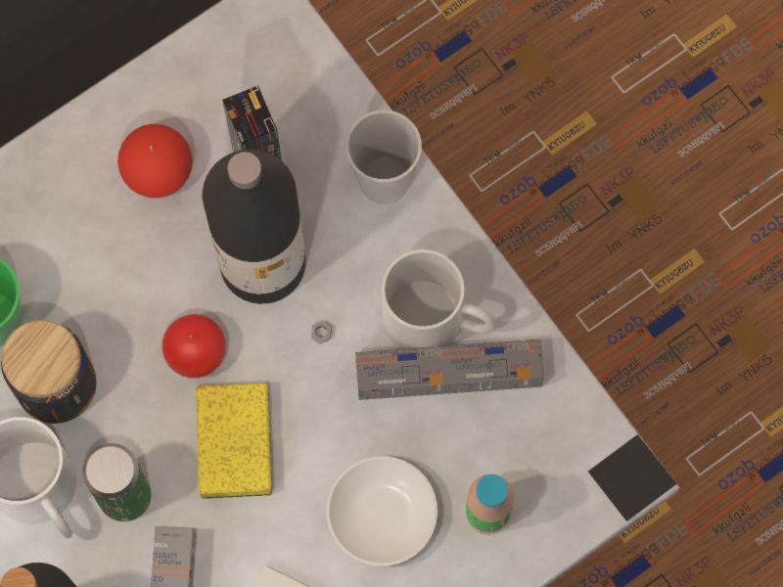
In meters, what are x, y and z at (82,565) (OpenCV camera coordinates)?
(-0.305, 0.269, 2.515)

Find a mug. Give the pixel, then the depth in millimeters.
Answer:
(34, 474), 2535 millimeters

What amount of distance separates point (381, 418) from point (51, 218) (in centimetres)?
39.7

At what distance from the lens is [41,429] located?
8.092ft

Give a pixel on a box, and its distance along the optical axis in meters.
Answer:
[449,369], 2.527 meters

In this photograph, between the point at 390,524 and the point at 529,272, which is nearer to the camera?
the point at 390,524

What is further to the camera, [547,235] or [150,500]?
[547,235]

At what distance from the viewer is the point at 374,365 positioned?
8.294 ft

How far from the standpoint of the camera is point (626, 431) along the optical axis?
254.8cm

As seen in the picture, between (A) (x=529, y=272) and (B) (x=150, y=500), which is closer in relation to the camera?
(B) (x=150, y=500)

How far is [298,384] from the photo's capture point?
256.2 cm

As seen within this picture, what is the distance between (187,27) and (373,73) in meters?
0.732

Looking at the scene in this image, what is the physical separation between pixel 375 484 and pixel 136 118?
0.459 metres

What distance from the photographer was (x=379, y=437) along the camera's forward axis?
254.7 centimetres

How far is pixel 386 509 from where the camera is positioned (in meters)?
2.524

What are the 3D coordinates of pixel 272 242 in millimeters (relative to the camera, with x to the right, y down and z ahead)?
(-111, -48, 2387)

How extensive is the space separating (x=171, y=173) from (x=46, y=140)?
0.518ft

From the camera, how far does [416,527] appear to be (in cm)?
251.5

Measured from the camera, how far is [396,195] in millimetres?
2581
